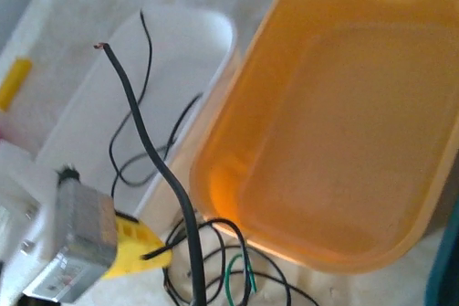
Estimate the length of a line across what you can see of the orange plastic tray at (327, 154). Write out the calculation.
Physical size: about 16.6 cm
Edges: (245, 60), (458, 147)
Size in pixels = sqrt((458 - 245)^2 + (147 - 60)^2) = 230 px
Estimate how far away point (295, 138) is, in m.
0.32
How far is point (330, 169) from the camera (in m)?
0.29
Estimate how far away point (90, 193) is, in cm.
16.4
